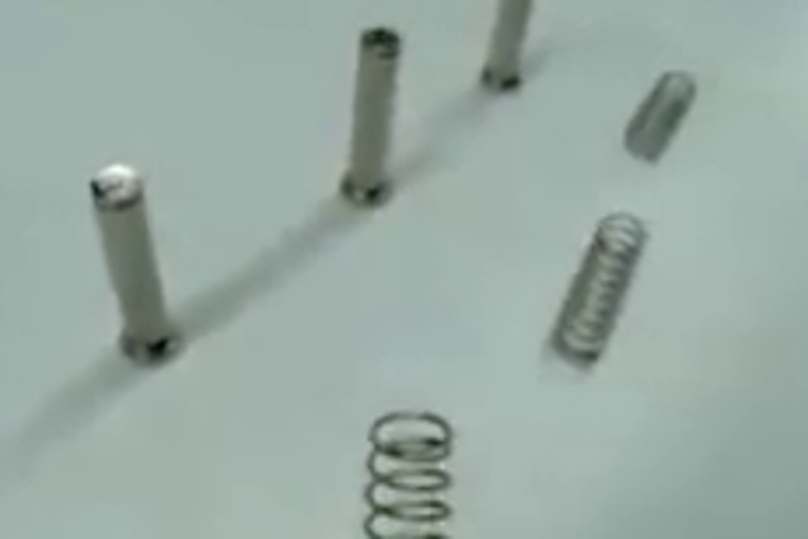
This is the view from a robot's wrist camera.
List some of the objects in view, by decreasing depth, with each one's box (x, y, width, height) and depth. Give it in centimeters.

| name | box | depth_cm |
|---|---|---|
| metal cylindrical post | [343, 28, 59, 178] | 23.2 |
| metal cylindrical post | [91, 164, 87, 200] | 18.3 |

